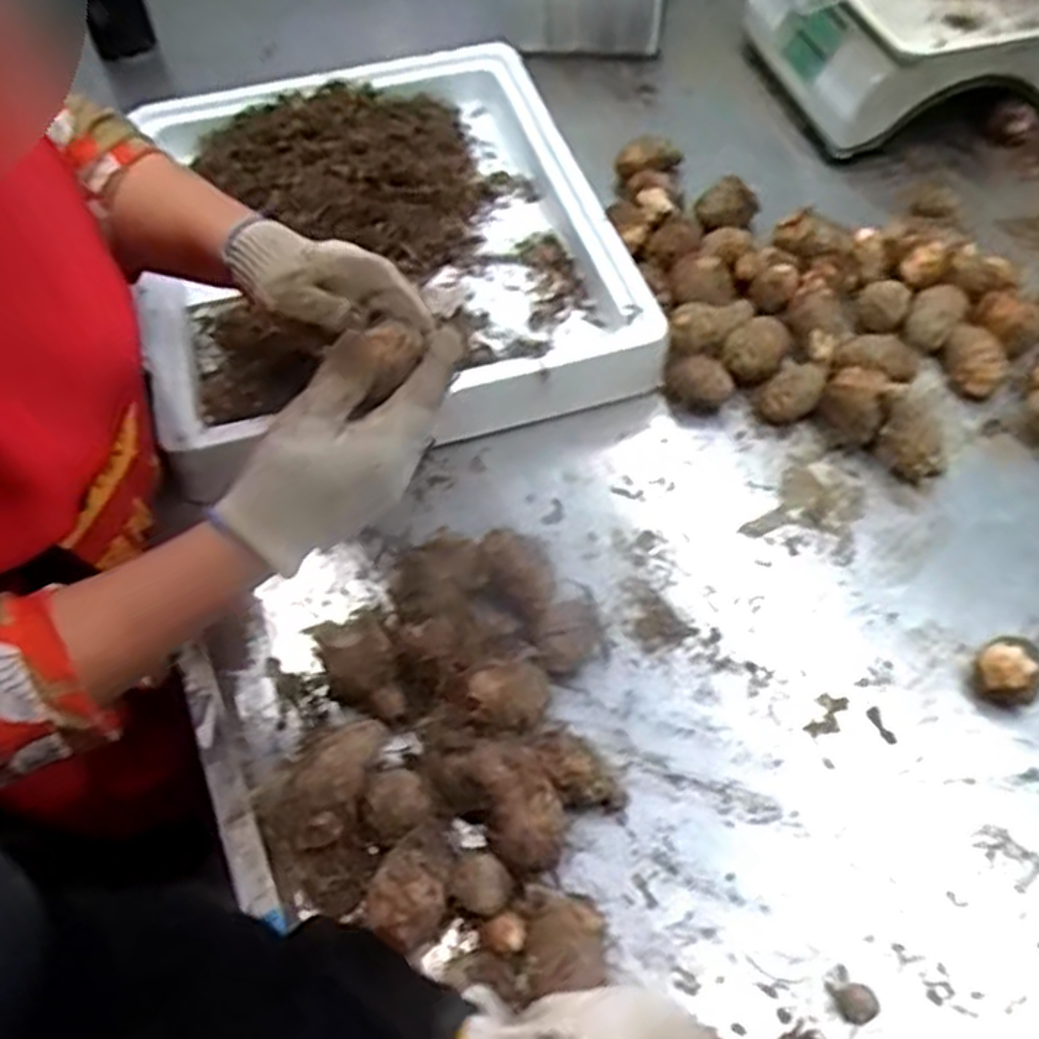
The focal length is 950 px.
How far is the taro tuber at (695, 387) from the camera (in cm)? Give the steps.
Endpoints: (664, 384), (734, 384)
Actual span: about 5.4 cm
Span in the image = 734 - 664 = 70 px
Depth = focal length * actual span / span in the image = 950 * 5.4 / 70 = 73.3 cm
